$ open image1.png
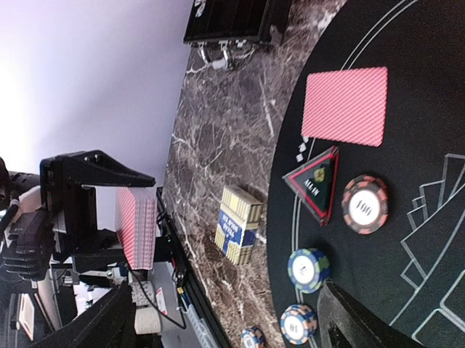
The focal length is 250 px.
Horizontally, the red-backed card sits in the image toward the right.
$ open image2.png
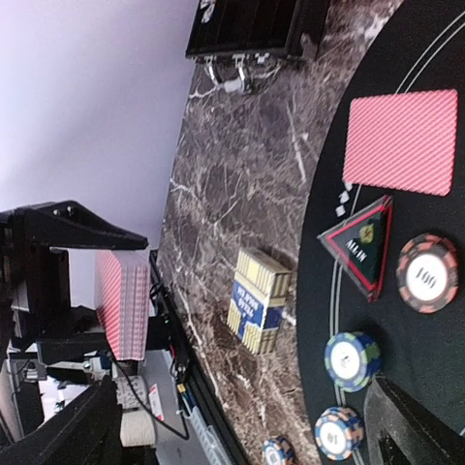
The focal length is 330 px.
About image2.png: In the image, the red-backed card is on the right.
